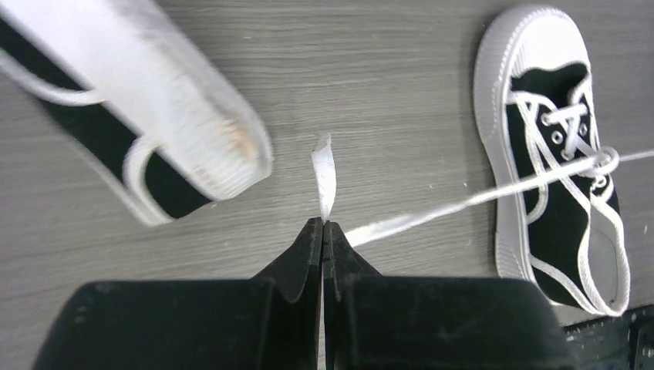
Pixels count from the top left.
Query: Range to point (445,23)?
Result: Approximately 26.0 cm.
Query: how far between point (46,157) and point (584,183)
Result: Approximately 36.0 cm.
Query: How much distance separates the camera from point (291,68)?
Result: Approximately 23.4 cm.
Query: closest to cam between point (625,142) and point (46,157)?
Result: Point (46,157).
Query: I want to know how far point (22,347) is from point (445,23).
Result: Approximately 37.9 cm.
Query: distance point (625,142) and point (310,36)
Result: Approximately 33.9 cm.
Query: Report the depth value at point (584,183).
Result: Approximately 23.7 cm.
